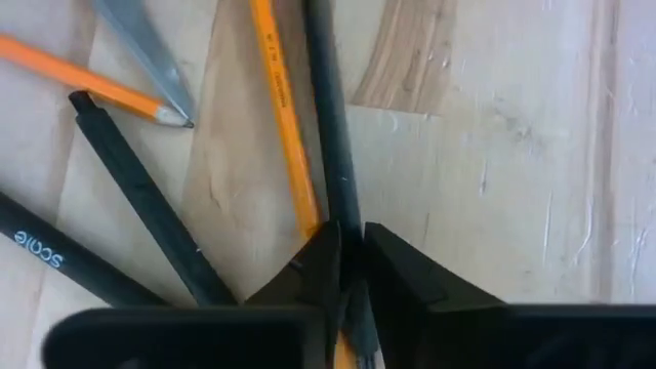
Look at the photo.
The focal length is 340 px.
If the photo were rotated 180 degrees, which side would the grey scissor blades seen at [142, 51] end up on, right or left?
Right.
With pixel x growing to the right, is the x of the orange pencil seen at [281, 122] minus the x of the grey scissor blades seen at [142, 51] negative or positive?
Positive.
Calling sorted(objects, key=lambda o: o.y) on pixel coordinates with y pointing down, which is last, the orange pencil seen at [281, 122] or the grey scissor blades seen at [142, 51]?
The orange pencil.
